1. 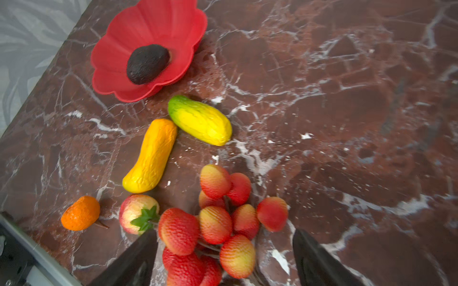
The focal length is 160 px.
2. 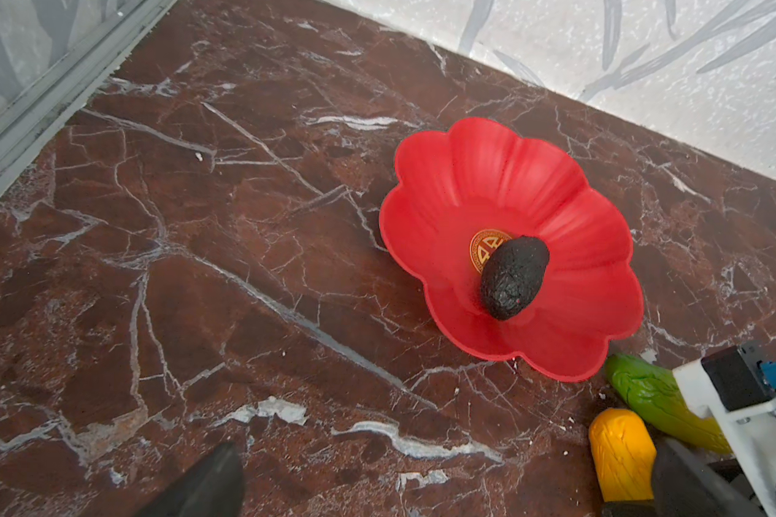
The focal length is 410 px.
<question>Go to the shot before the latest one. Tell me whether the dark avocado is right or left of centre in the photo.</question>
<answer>left</answer>
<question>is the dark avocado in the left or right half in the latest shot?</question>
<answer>right</answer>
